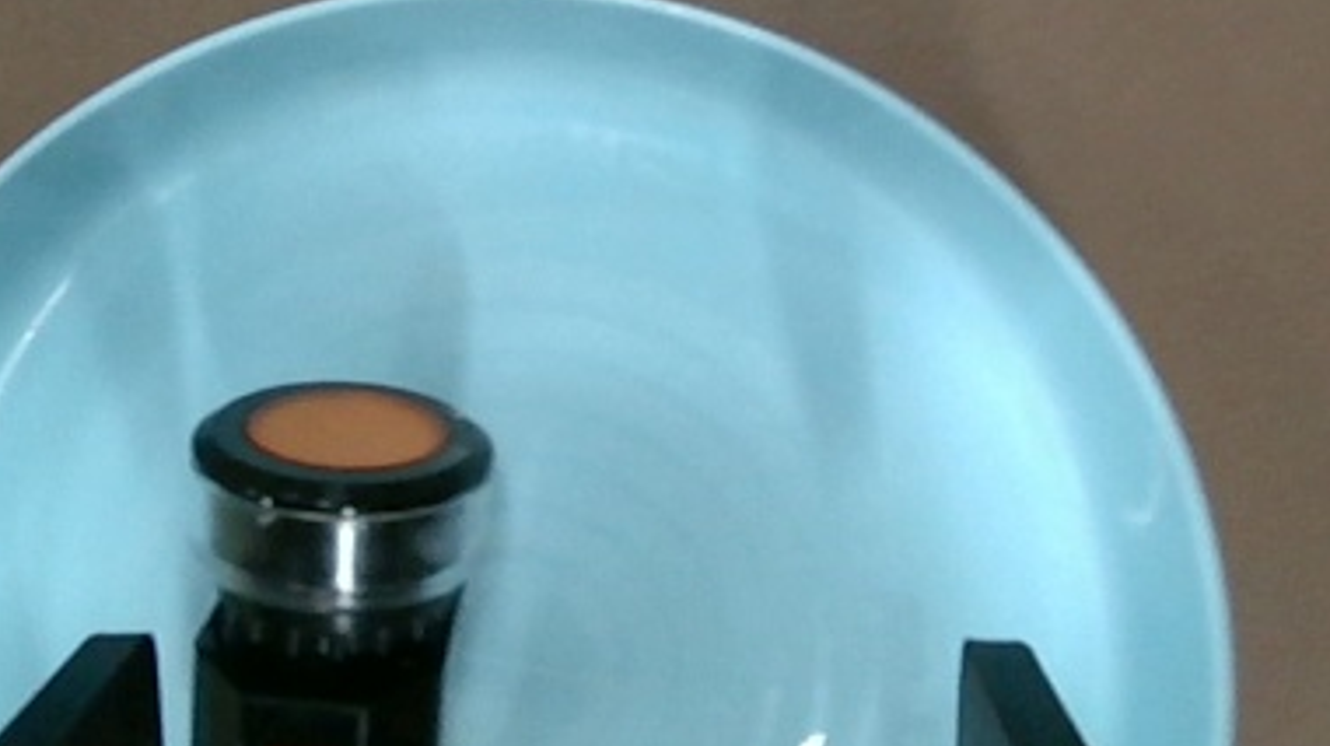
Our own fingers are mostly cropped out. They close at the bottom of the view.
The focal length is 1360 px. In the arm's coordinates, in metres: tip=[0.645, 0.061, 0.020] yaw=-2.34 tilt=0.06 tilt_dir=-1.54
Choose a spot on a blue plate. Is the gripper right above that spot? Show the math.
Blue plate: at (824, 415)
Going straight down, the gripper lands at: (563, 641)
Error right in the picture: about 0.036 m
Error up in the picture: about 0.031 m
Picture right, in the arm's axes = (cos(yaw), sin(yaw)) = (cos(-2.34), sin(-2.34)) = (-0.696, -0.718)
Picture up, in the arm's axes = (-sin(yaw), cos(yaw)) = (0.718, -0.696)
Move = error right * picture right + error up * picture up = 0.036 * (-0.696, -0.718) + 0.031 * (0.718, -0.696) = (-0.003, -0.047) m
Goal = tip + move = (0.645, 0.061) + (-0.003, -0.047) = (0.642, 0.014) m
Length of the move = sqrt((-0.003)^2 + (-0.047)^2) = 0.047 m
Lined up (within 0.02 m)? 0.047 >= 0.02, so no
